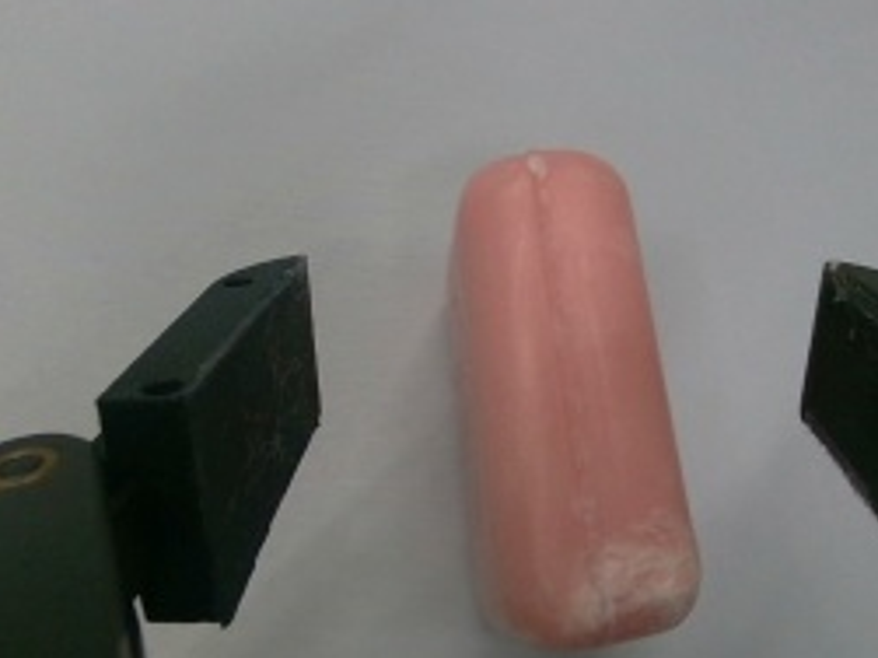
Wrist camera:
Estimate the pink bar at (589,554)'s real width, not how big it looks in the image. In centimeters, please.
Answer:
roughly 3.1cm
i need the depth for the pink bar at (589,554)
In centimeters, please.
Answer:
roughly 10.4cm
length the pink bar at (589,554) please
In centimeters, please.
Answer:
roughly 7.5cm
